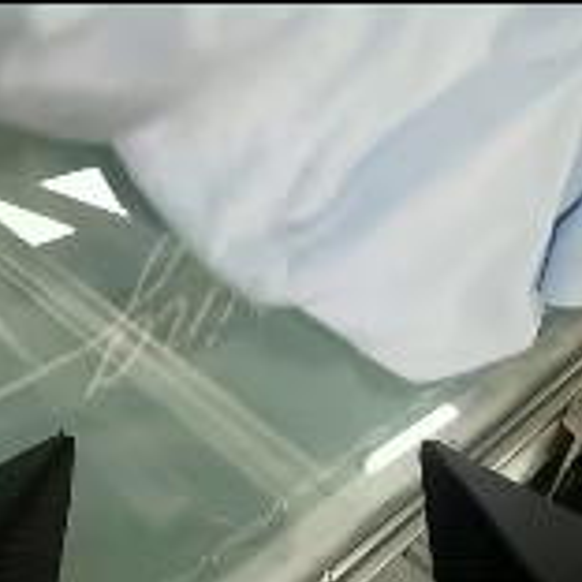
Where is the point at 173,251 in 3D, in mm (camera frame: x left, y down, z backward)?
(27, -9, -203)

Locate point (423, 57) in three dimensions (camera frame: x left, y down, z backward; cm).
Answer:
(-3.4, -6.1, -23.8)

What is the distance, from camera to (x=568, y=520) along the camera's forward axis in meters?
0.092

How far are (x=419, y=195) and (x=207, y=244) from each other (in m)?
0.083

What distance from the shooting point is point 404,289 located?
29.0 cm

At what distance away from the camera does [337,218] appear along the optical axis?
0.248m

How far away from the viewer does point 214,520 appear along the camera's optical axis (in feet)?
0.916

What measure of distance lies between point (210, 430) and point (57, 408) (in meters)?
0.063

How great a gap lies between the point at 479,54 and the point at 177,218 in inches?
4.22

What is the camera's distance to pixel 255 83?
0.646 feet

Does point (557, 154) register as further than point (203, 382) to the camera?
Yes

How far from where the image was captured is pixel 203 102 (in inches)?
7.39

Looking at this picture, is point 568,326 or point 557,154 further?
point 568,326

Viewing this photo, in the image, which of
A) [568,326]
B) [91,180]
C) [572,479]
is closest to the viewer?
[91,180]

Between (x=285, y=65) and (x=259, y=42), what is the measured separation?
1.1cm

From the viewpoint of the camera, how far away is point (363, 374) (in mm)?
311

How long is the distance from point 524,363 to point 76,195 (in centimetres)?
31.9

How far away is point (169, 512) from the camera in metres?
0.256

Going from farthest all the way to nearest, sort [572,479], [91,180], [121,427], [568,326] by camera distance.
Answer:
1. [572,479]
2. [568,326]
3. [121,427]
4. [91,180]

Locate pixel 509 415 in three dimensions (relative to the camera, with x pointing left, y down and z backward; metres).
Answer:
(-0.114, 0.066, -0.471)

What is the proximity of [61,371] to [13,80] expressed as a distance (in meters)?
0.067

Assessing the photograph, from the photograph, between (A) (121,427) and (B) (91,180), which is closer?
(B) (91,180)

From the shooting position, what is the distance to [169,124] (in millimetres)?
184
